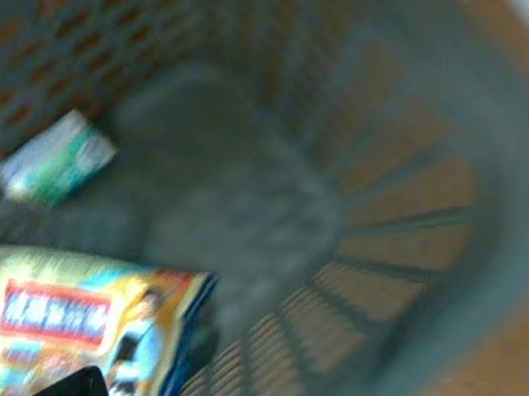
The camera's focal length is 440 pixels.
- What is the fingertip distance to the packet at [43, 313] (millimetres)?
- ~338 millimetres
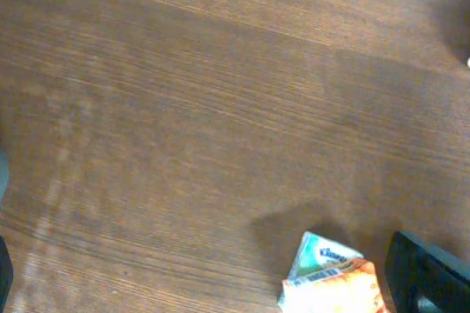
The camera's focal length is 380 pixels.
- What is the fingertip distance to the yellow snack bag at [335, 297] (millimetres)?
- ~263 millimetres
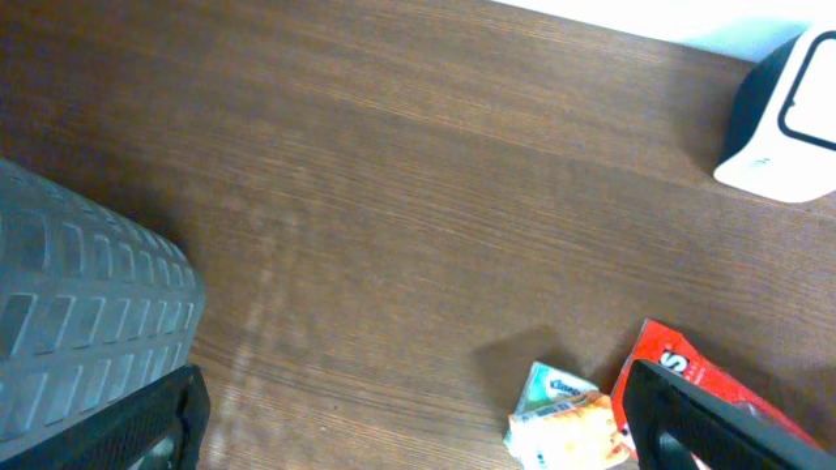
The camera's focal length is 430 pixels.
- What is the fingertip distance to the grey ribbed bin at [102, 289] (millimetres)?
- ~214 millimetres
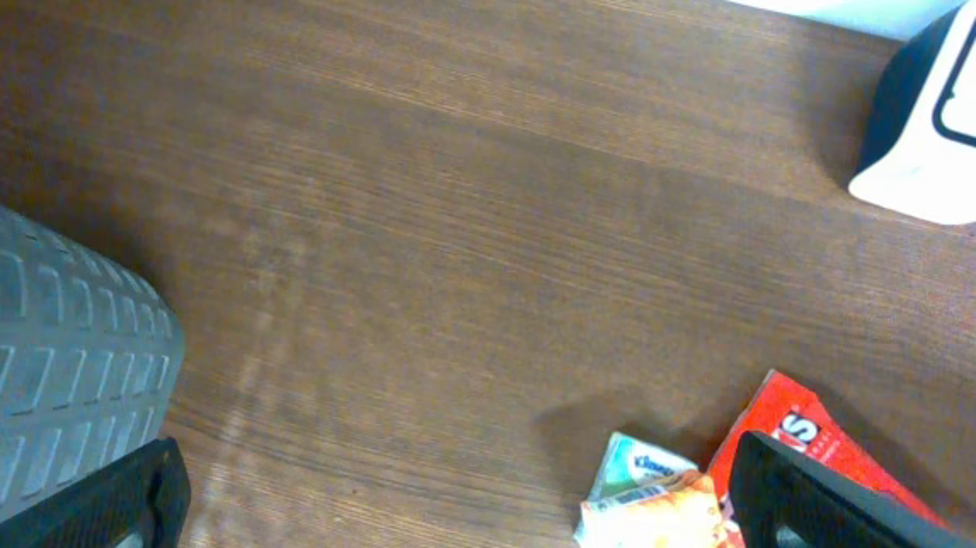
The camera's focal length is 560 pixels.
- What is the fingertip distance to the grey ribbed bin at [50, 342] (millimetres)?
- ~214 millimetres
